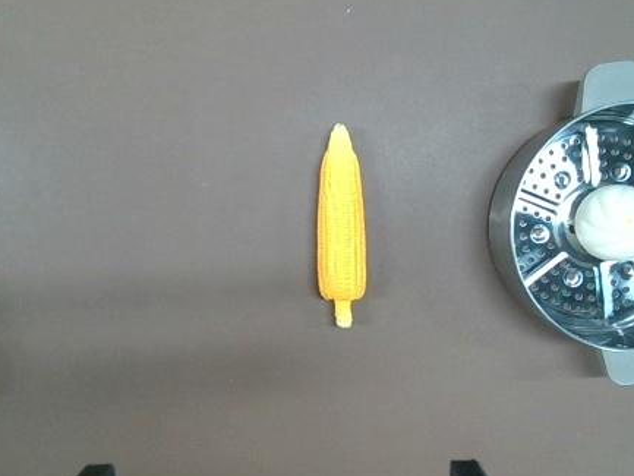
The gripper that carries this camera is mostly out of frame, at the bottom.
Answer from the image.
fingertip distance (the cob) (mm): 419
